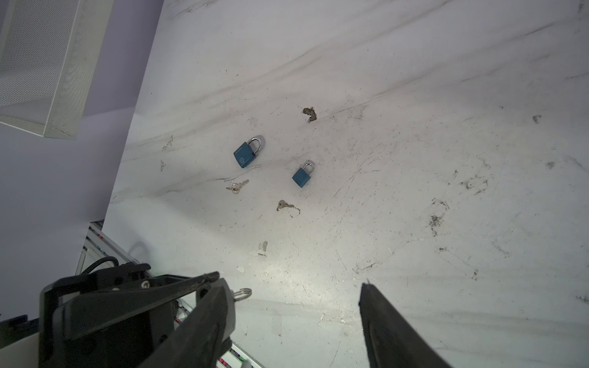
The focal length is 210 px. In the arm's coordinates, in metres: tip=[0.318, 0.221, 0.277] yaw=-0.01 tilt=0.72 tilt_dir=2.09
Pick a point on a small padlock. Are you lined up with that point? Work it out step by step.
Small padlock: at (301, 177)
Where the gripper would land if it went straight down: (354, 233)
Gap right in the image: about -0.085 m
Gap up in the image: about 0.089 m
Image right, in the arm's axes = (cos(yaw), sin(yaw)) = (cos(-0.01), sin(-0.01)) = (1.000, -0.010)
Image up, in the arm's axes = (-sin(yaw), cos(yaw)) = (0.010, 1.000)
Move = gap right * image right + gap up * image up = -0.085 * (1.000, -0.010) + 0.089 * (0.010, 1.000) = (-0.084, 0.090) m
Target = tip + move = (0.318, 0.221) + (-0.084, 0.090) = (0.234, 0.311) m
Distance to move = sqrt((-0.084)^2 + 0.090^2) = 0.123 m
Lined up (within 0.02 m)? 0.123 >= 0.02, so no
